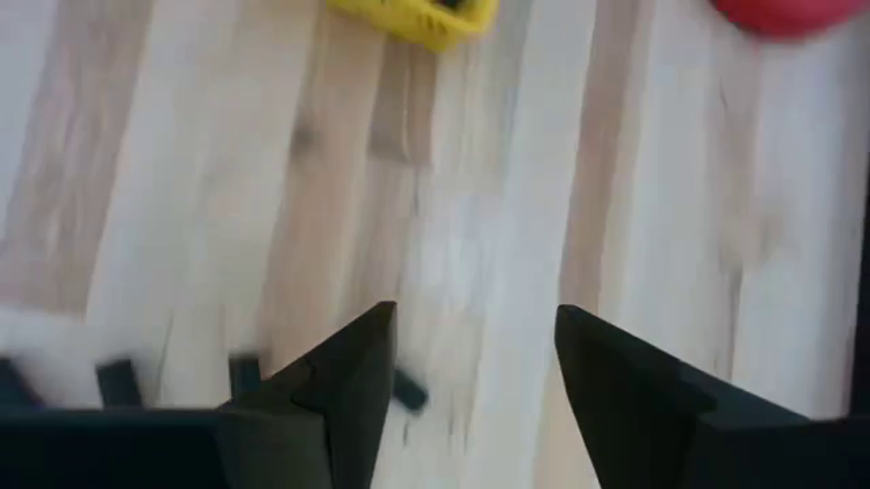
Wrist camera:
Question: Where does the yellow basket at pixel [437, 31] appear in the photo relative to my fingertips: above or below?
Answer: above

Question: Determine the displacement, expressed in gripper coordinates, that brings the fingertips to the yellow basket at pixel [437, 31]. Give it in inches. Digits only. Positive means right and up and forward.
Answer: [-0.4, 3.2, 6.9]

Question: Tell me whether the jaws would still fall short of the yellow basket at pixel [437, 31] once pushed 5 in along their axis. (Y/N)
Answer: Y

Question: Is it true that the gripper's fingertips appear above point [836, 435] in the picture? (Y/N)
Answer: Y

